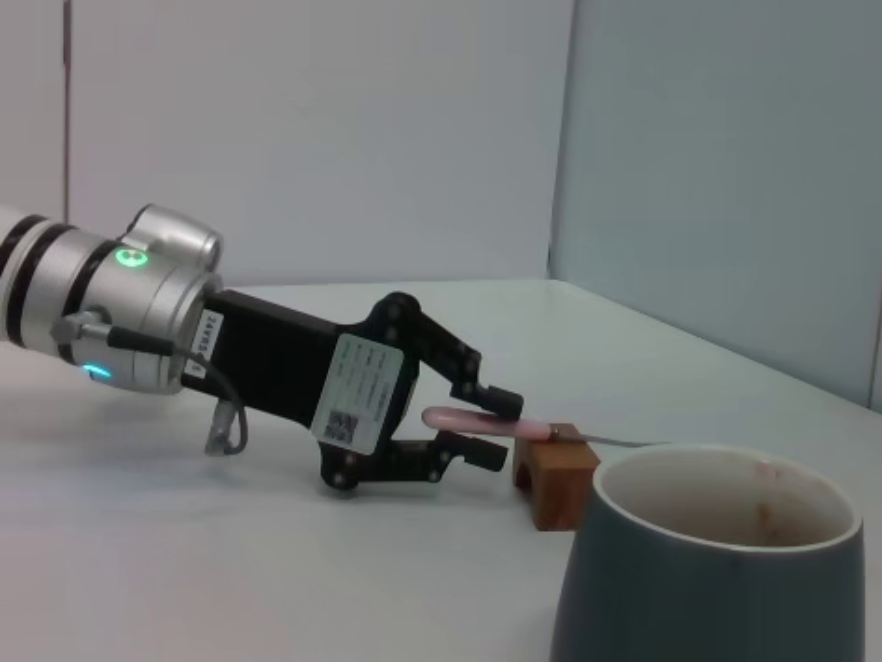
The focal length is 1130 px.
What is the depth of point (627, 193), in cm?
95.0
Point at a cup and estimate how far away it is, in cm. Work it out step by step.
Location: (715, 597)
Edges: (565, 578), (862, 578)
Size in the image = 862 - 565 = 297 px
True size ≈ 8.2 cm
Depth = focal length * true size / size in the image = 1130 * 8.2 / 297 = 31.2 cm
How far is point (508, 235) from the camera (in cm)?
101.8
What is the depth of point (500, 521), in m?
0.503
